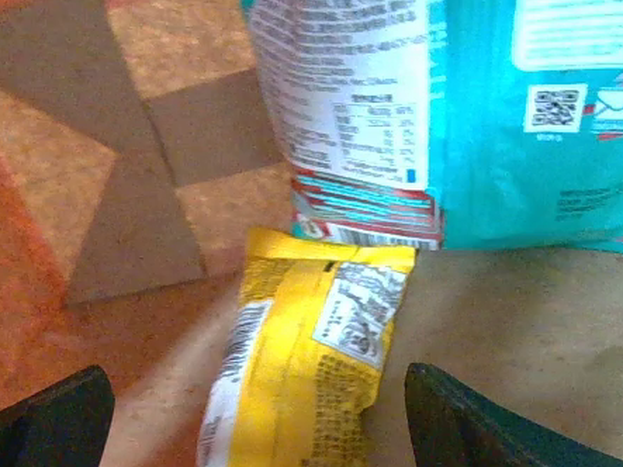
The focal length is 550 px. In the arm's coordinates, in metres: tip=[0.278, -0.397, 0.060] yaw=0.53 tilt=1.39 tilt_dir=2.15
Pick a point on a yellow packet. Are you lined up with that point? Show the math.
Yellow packet: pixel (300, 428)
Where the gripper would land if lowered vertically: (268, 389)
Offset right in the picture ~ 0.008 m
Offset up in the picture ~ -0.012 m
Picture right, in the arm's axes = (cos(yaw), sin(yaw)) = (cos(0.53), sin(0.53)) = (0.863, 0.506)
Picture up, in the arm's axes = (-sin(yaw), cos(yaw)) = (-0.506, 0.863)
Move = offset right * picture right + offset up * picture up = 0.008 * (0.863, 0.506) + (-0.012) * (-0.506, 0.863) = (0.013, -0.006) m
Goal = tip + move = (0.278, -0.397) + (0.013, -0.006) = (0.291, -0.403) m
Length of the move = sqrt(0.013**2 + (-0.006)**2) = 0.014 m
Lined up (within 0.02 m)? 0.014 < 0.02, so yes
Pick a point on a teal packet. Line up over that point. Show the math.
Teal packet: pixel (490, 90)
Where the gripper would land if lowered vertically: (268, 389)
Offset right in the picture ~ 0.070 m
Offset up in the picture ~ 0.054 m
Picture right, in the arm's axes = (cos(yaw), sin(yaw)) = (cos(0.53), sin(0.53)) = (0.863, 0.506)
Picture up, in the arm's axes = (-sin(yaw), cos(yaw)) = (-0.506, 0.863)
Move = offset right * picture right + offset up * picture up = 0.070 * (0.863, 0.506) + 0.054 * (-0.506, 0.863) = (0.033, 0.082) m
Goal = tip + move = (0.278, -0.397) + (0.033, 0.082) = (0.311, -0.315) m
Length of the move = sqrt(0.033**2 + 0.082**2) = 0.088 m
Already lined up (within 0.02 m)? 0.088 >= 0.02, so no
